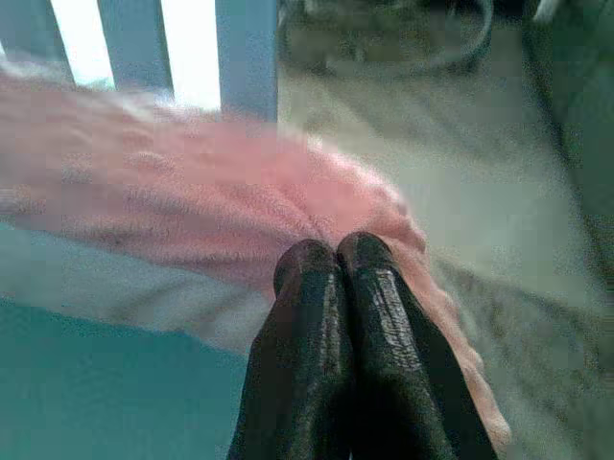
What distance separates pixel 152,258 from pixel 342,247 in millimeters?
57 mm.
So which is further, pixel 521,205 or pixel 187,224?
Pixel 521,205.
Distance of pixel 152,258 from the lens in millimeters?
111 mm.
Give me the depth of pixel 342,247. Report lengths in millimeters.
91 mm.
Report the depth value at pixel 223,290. Report lengths in millimeters.
111 mm.
